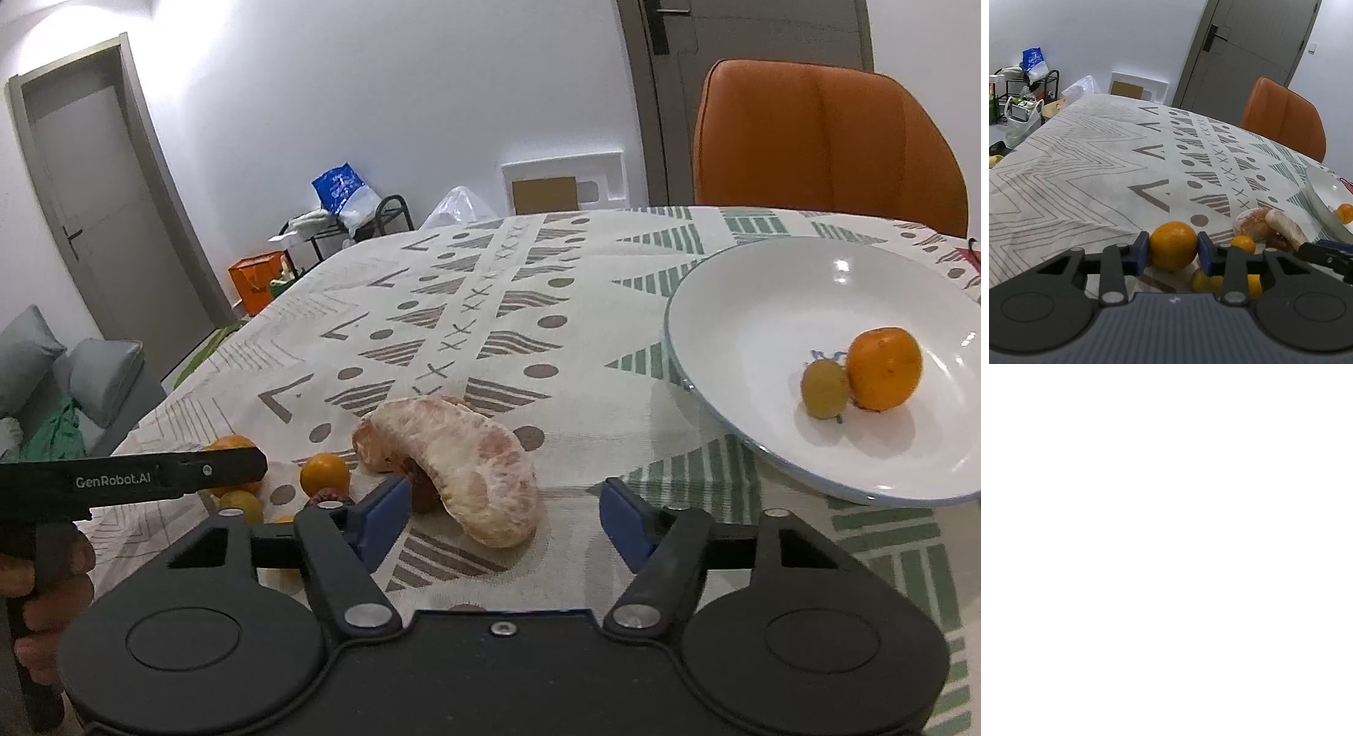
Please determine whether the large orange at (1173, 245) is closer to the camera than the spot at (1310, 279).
no

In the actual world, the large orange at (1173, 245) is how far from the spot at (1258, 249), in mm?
114

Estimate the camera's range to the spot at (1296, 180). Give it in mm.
353

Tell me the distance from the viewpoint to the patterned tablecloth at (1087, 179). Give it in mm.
199

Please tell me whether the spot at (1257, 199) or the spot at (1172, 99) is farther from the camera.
spot at (1172, 99)

